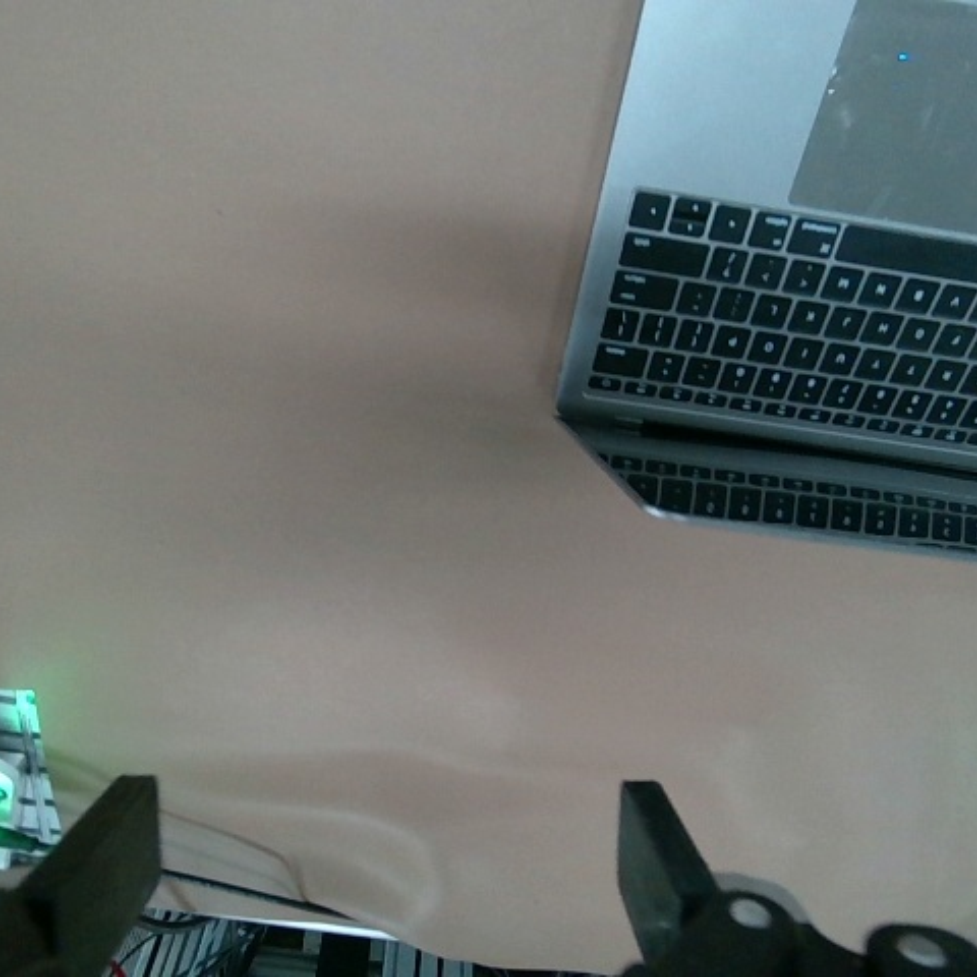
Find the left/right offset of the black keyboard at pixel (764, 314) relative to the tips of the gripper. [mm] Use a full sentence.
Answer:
Measured left/right from the fingertips, the black keyboard at pixel (764, 314) sits 168 millimetres right.
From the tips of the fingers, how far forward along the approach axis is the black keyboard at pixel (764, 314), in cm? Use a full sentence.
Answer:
The remaining forward travel before the fingers are even with the black keyboard at pixel (764, 314) is 23.3 centimetres.
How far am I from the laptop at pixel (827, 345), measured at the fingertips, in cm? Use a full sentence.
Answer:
The gap between the jaw tips and the laptop at pixel (827, 345) is about 33.6 centimetres.
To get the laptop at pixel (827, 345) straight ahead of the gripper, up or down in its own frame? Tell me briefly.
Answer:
It's up.
